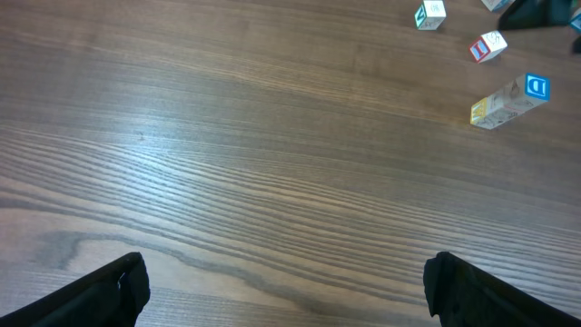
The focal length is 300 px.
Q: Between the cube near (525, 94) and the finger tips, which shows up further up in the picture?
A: The cube near (525, 94).
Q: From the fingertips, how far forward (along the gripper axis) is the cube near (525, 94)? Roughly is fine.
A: About 27 centimetres.
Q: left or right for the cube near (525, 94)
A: Right.
